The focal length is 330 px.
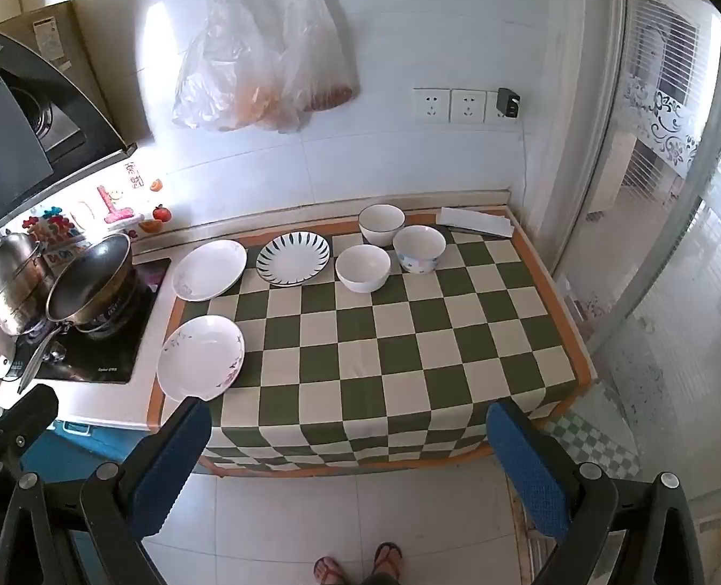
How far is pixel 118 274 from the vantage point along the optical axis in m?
0.61

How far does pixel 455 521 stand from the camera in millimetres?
979

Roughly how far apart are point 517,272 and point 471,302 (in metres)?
0.16

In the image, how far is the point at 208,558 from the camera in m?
0.89

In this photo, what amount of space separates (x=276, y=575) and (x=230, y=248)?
3.827ft

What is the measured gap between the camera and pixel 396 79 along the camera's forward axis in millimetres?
610

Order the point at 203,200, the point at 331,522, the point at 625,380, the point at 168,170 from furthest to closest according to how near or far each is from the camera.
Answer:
the point at 331,522 → the point at 203,200 → the point at 168,170 → the point at 625,380

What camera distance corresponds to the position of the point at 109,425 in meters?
0.53

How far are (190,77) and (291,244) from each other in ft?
1.56

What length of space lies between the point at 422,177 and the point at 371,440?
63.9 centimetres

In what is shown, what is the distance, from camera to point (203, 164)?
2.354ft

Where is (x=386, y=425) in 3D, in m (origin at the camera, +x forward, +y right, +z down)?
(0.538, 0.046, 0.228)

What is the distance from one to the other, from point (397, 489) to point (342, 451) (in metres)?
0.65

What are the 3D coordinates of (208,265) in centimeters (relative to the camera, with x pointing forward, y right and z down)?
(80.2, -39.6, -7.2)

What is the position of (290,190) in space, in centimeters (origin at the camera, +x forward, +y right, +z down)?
(81.4, -17.8, -26.4)

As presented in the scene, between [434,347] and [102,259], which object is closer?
[434,347]

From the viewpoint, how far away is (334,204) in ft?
2.80

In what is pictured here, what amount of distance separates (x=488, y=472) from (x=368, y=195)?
109.8 centimetres

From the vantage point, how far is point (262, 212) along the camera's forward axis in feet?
2.81

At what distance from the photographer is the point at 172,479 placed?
6.7cm

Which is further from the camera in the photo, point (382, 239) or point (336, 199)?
point (336, 199)

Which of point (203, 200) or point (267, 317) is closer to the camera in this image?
point (267, 317)

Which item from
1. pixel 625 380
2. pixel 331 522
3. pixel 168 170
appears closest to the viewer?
pixel 625 380
